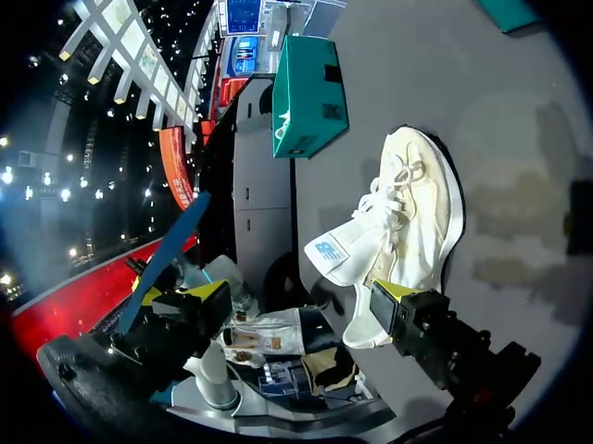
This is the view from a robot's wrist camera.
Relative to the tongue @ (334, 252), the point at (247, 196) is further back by 93 inches.
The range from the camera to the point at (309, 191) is 32 inches.
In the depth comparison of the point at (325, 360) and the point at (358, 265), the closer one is the point at (358, 265).
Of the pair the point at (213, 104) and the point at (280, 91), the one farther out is the point at (213, 104).
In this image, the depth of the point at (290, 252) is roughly 106 inches.
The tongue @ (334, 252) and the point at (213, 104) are 265 inches apart.
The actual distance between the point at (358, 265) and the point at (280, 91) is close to 29 inches.
